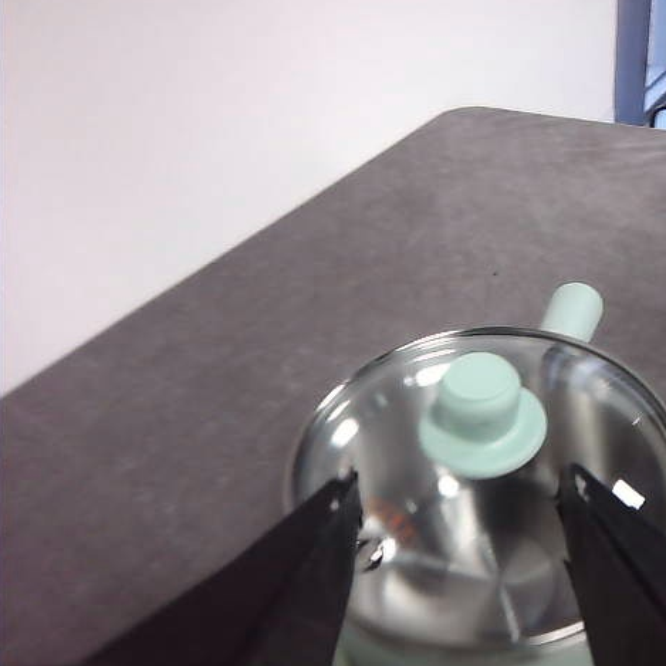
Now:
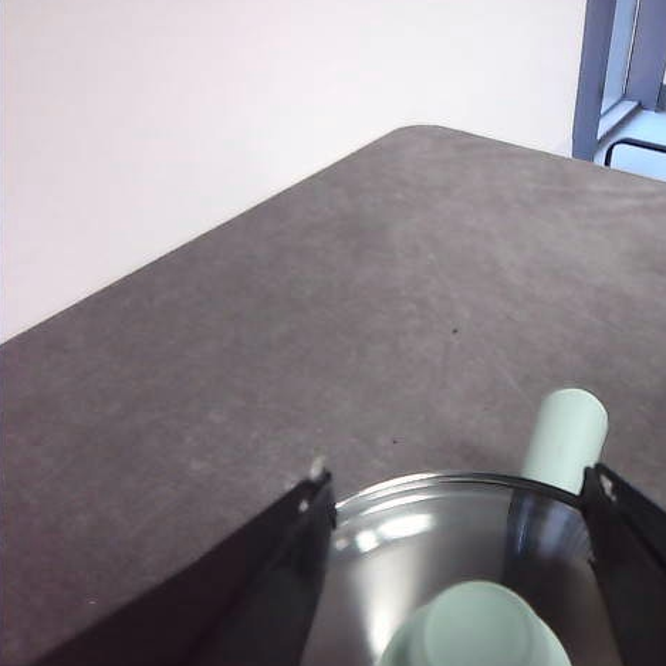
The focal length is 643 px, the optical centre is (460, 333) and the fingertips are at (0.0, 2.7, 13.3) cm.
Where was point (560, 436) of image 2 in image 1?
[562, 314]
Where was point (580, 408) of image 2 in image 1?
[579, 294]
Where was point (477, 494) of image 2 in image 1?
[497, 343]
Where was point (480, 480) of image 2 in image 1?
[498, 336]
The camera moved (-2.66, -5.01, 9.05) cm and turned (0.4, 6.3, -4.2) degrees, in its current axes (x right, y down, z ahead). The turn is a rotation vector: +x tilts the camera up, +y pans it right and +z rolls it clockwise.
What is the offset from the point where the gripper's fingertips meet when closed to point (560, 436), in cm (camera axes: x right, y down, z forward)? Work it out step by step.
In image 1: (562, 314)
Lens distortion: small
Without the rotation = (562, 314) rotated by (-0.4, -6.3, 4.2) degrees = (491, 324)
Parallax in y = 324 − 436 = -112 px
Pixels from centre = 324 − 333 = -9 px
Depth = (focal length × move down − pixels from centre × move ahead) ÷ parallax = (643 × (-5.01) − (-9) × 9.05) ÷ (-112) = (-3221.43 − (-81.45)) ÷ (-112) = -3139.98 ÷ (-112) = 28.0 cm
Right of the camera = (x − centre x) × depth ÷ focal length = (560 − 460) × 28.0 ÷ 643 = 4.4 cm
Down from the camera = (y − centre y) × depth ÷ focal length = (436 − 333) × 28.0 ÷ 643 = 4.5 cm
From the fingertips = (right, down, depth) − fingertips = (4.4, 4.5, 28.0) − (0.0, 2.7, 13.3) = (4.4, 1.8, 14.7) cm
Between the fingers? no
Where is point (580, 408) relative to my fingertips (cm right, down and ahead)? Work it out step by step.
In image 1: (579, 294)
Lens distortion: small
Without the rotation = (579, 294) rotated by (-0.4, -6.3, 4.2) degrees = (509, 305)
Parallax in y = 305 − 408 = -103 px
Pixels from centre = 305 − 333 = -28 px
Depth = (focal length × move down − pixels from centre × move ahead) ÷ parallax = (643 × (-5.01) − (-28) × 9.05) ÷ (-103) = (-3221.43 − (-253.4)) ÷ (-103) = -2968.03 ÷ (-103) = 28.8 cm
Right of the camera = (x − centre x) × depth ÷ focal length = (580 − 460) × 28.8 ÷ 643 = 5.4 cm
Down from the camera = (y − centre y) × depth ÷ focal length = (408 − 333) × 28.8 ÷ 643 = 3.4 cm
From the fingertips = (right, down, depth) − fingertips = (5.4, 3.4, 28.8) − (0.0, 2.7, 13.3) = (5.4, 0.7, 15.5) cm
Between the fingers? no
